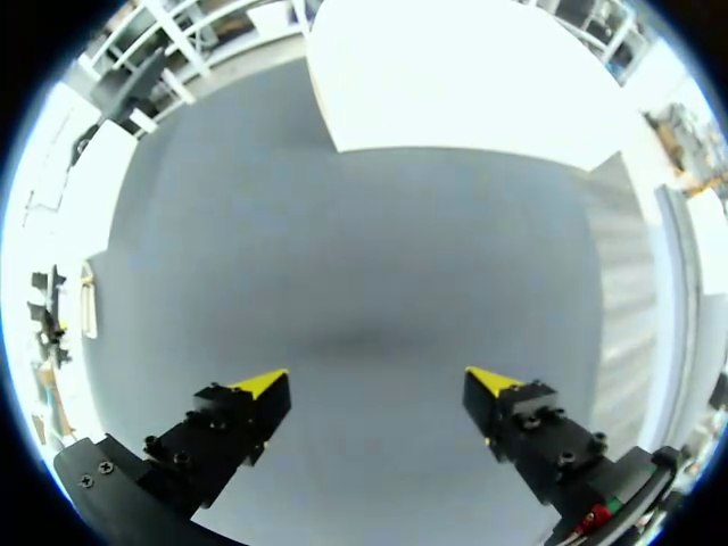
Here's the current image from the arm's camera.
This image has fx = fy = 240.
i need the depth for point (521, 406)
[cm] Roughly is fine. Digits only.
6

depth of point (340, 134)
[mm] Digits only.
232

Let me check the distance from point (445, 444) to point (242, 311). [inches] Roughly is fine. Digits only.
10

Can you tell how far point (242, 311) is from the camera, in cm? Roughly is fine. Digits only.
24

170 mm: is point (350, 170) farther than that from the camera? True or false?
true

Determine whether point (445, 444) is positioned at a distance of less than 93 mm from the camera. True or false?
false

